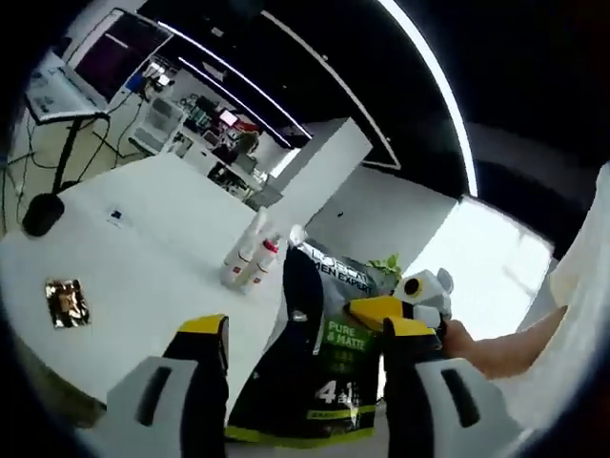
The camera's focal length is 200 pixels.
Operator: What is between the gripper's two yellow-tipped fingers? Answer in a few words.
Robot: A black and green pouch
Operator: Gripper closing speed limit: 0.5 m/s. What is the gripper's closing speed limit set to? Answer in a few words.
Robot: 0.5 m/s
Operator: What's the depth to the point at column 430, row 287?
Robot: approximately 202 mm
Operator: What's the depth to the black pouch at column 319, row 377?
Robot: approximately 98 mm
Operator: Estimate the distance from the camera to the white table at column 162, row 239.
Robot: approximately 341 mm
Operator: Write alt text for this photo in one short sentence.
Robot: A wrist camera view of a gripper at a Men Expert pouch beside a white table in a room with strip lights.
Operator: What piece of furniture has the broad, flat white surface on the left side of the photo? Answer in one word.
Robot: Table
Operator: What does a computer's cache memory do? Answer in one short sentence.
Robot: It keeps frequently used data close at hand so the processor can reach it quickly.
